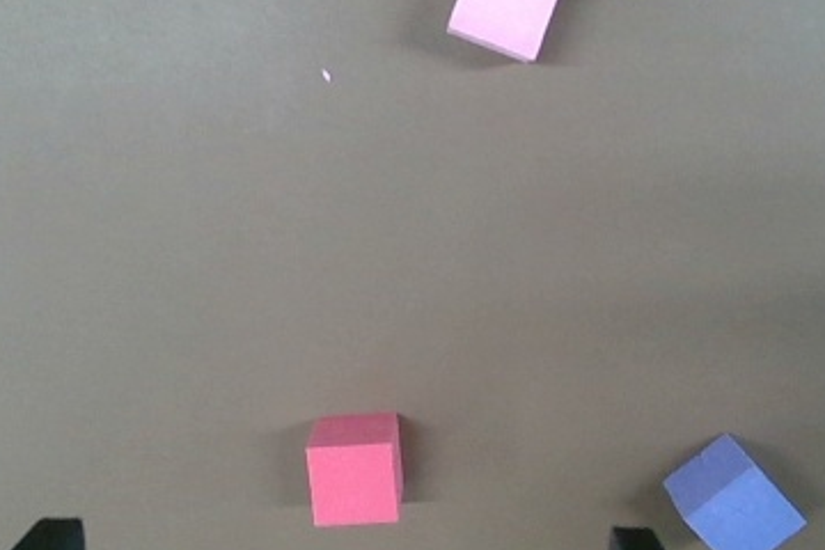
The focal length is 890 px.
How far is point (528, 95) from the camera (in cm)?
62.4
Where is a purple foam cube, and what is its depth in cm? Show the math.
Location: (725, 496)
Edges: (697, 535), (765, 476)
Apparent size = √((765 − 697)² + (535 − 476)²) = 90 px
True size ≈ 6.1 cm
Depth = focal length × true size / apparent size = 890 × 6.1 / 90 = 60.3 cm
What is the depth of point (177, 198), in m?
0.65
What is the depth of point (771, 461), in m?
0.67
